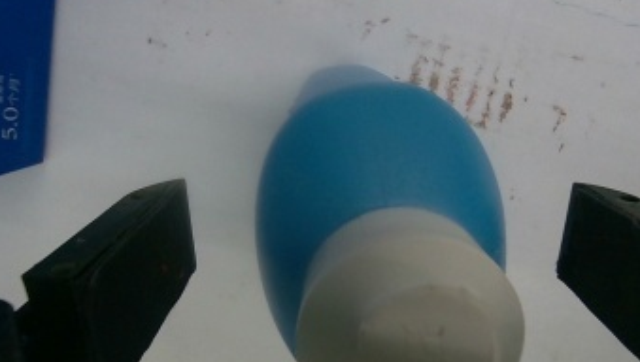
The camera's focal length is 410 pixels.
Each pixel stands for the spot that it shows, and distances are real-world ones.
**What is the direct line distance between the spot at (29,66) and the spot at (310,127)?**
Looks like 20 cm.

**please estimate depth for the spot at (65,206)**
I'd say 25 cm.

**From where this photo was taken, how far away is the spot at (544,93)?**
About 23 cm.

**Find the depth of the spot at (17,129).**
Roughly 21 cm from the viewpoint.

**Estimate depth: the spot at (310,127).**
Approximately 8 cm.

